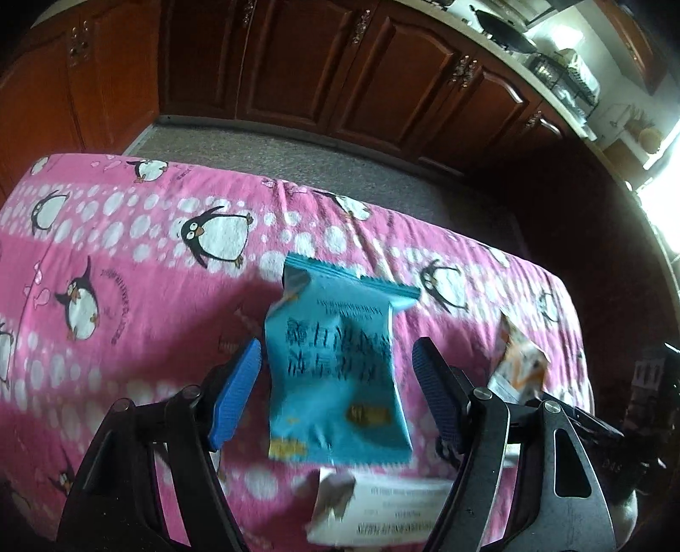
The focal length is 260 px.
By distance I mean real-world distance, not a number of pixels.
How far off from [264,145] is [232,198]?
972mm

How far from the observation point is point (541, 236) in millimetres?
1129

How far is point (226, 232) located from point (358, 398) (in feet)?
0.463

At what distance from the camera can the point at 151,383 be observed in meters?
0.117

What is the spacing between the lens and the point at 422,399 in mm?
166

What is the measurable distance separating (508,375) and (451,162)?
1241 mm

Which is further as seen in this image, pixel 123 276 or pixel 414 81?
pixel 414 81

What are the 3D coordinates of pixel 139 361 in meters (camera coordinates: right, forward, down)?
(-0.119, 0.119, 0.050)

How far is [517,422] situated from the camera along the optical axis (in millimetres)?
61

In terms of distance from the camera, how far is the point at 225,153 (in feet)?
2.976

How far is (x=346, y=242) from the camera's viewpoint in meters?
0.205

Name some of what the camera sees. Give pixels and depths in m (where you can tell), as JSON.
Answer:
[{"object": "white printed packet", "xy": [383, 510]}, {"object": "light blue snack wrapper", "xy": [335, 373], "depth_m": 0.120}]

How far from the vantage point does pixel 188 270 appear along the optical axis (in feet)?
0.506

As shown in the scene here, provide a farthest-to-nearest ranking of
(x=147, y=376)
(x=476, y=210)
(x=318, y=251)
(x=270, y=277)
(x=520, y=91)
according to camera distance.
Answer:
(x=476, y=210), (x=520, y=91), (x=318, y=251), (x=270, y=277), (x=147, y=376)

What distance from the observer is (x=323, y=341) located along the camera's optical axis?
0.123 m

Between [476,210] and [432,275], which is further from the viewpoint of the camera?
[476,210]

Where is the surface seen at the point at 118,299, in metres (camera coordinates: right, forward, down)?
(-0.144, 0.128, 0.014)

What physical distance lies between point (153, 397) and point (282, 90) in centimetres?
108.9
